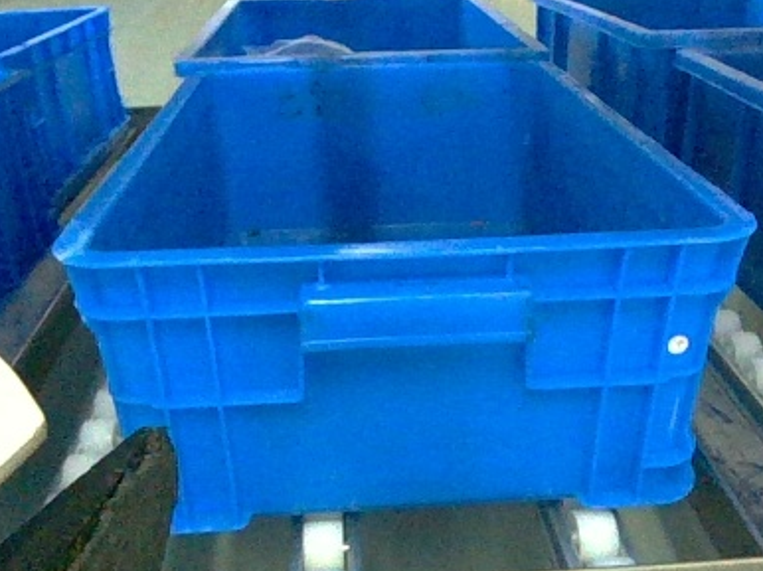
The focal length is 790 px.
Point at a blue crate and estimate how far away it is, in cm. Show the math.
Pixel: (386, 285)
Edges: (79, 309), (736, 268)
Apparent size = √((736 - 79)² + (309 - 268)²) = 658 px
Actual size ≈ 30.8 cm
Distance from the camera = focal length × actual size / apparent size = 790 × 30.8 / 658 = 37.0 cm
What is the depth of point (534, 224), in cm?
74.3
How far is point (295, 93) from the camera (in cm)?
75.1
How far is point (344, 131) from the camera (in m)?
0.768
